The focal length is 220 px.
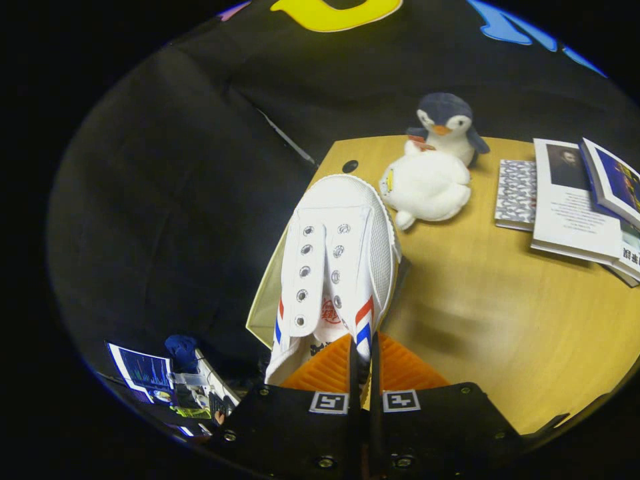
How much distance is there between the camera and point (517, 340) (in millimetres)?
203

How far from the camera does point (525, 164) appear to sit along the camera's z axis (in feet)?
0.80

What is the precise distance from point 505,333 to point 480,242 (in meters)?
0.20

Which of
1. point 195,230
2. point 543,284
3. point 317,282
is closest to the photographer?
point 317,282

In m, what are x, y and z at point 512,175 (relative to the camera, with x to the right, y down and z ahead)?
(0.335, -0.145, 0.263)

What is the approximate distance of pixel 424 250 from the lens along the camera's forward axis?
0.38m

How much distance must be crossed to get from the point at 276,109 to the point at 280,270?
2.468 ft

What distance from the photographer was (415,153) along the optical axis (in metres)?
0.35

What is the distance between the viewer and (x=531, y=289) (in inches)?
8.75

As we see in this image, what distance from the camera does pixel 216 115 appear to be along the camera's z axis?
0.72m

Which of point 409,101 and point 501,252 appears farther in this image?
point 409,101

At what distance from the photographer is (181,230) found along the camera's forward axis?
30.40 inches

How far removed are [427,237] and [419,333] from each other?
21.4cm

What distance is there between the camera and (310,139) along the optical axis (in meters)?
0.85

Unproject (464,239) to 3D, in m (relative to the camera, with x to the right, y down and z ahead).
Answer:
(0.264, -0.003, 0.341)

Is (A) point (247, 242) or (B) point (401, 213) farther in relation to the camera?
(A) point (247, 242)

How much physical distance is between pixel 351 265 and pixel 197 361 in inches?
43.49

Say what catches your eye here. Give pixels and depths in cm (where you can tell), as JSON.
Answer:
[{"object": "white plush toy", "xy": [427, 187], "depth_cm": 32.6}, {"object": "penguin toy", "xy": [447, 127], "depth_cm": 26.6}, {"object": "bench", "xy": [499, 313], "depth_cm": 24.5}, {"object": "patterned notebook", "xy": [517, 193], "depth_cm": 24.8}, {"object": "white shoe", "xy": [332, 267]}, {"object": "screen", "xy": [140, 371]}]
